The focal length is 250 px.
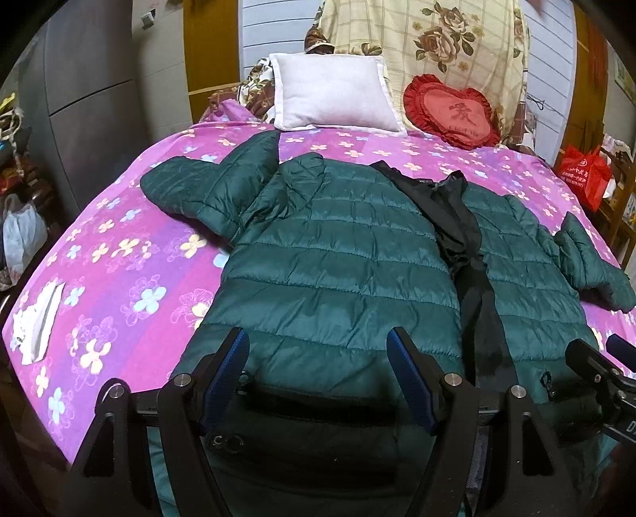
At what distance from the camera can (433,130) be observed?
30.01 inches

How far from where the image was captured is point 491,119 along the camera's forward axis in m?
0.729

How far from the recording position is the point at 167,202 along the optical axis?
30.6cm

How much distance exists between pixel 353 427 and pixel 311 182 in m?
0.288

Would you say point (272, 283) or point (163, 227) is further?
point (163, 227)

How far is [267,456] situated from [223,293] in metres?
0.127

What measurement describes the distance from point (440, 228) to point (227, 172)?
249 millimetres

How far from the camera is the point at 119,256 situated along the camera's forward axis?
9.97 inches

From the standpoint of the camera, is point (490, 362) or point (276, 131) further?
point (276, 131)

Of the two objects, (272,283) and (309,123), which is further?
(309,123)

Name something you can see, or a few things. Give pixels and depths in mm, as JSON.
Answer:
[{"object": "bedspread", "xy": [119, 247], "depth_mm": 266}]

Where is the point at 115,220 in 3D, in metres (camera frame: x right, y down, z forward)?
(-0.358, -0.081, 0.314)

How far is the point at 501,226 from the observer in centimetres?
28.0

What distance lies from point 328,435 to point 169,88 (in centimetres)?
163.2

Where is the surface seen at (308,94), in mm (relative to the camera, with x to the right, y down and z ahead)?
(-30, -514, 595)

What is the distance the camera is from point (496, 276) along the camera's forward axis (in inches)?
8.24

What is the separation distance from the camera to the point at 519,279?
0.685 feet

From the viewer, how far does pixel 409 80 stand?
71.6cm
